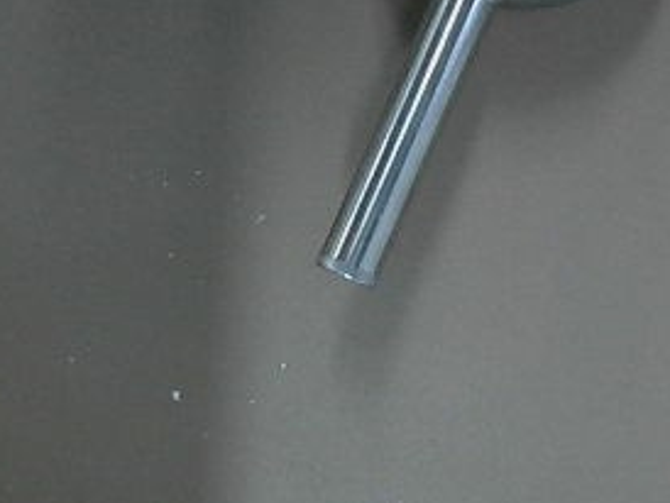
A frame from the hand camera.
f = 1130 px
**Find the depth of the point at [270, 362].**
15.2 in.

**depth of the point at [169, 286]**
15.3 in.

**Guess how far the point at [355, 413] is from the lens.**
15.1 in.

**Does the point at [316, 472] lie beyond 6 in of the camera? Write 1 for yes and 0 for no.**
1

